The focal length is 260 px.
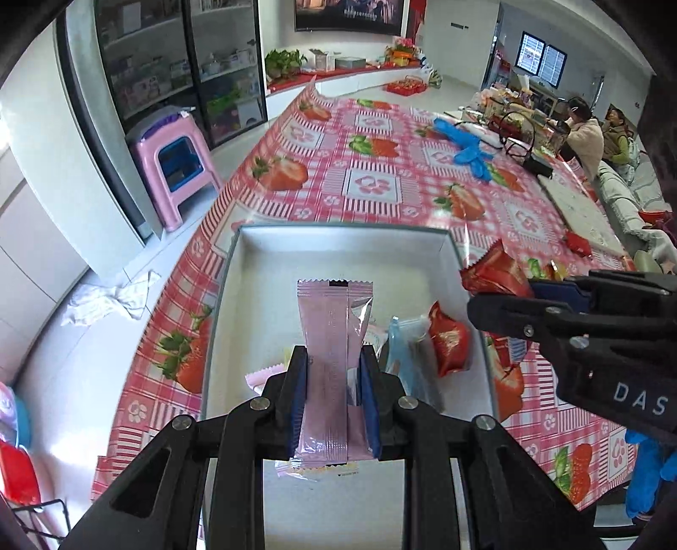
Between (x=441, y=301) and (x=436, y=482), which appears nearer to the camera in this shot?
(x=436, y=482)

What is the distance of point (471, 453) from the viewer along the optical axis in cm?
5.6

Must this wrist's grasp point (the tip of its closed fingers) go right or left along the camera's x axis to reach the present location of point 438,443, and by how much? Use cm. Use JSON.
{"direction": "right", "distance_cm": 2.9}

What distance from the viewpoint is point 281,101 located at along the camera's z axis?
1.42m

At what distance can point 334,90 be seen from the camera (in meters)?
1.72

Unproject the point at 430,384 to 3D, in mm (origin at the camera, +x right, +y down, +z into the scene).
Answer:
(72, 71, 173)

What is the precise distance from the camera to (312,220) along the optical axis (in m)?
0.28

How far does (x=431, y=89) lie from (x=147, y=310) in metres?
3.83

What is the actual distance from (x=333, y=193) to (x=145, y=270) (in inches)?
38.26

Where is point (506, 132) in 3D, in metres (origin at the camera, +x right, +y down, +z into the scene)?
(0.897, -0.807, 0.930)

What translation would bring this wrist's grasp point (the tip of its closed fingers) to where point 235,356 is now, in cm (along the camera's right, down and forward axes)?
(-7.7, 2.0, 6.3)

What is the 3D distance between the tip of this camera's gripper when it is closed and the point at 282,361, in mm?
79

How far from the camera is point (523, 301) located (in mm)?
88

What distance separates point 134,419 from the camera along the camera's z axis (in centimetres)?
13.0

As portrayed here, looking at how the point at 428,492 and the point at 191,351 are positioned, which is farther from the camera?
the point at 191,351

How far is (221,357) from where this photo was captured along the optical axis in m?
0.18

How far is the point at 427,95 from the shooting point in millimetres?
2296

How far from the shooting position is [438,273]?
0.24 metres

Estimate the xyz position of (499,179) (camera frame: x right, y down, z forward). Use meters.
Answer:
(0.299, -0.197, 0.366)

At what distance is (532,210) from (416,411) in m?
0.44

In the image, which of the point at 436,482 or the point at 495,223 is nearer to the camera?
the point at 436,482

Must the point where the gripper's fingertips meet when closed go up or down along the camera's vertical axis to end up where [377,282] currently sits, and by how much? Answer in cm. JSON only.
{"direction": "up", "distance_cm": 4.1}

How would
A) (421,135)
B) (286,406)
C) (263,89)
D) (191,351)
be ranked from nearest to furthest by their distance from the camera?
(286,406) < (191,351) < (421,135) < (263,89)

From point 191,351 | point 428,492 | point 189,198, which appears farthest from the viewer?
point 189,198

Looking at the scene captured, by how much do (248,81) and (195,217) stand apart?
0.99m

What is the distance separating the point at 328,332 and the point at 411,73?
11.854 feet

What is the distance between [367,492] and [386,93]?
3026mm
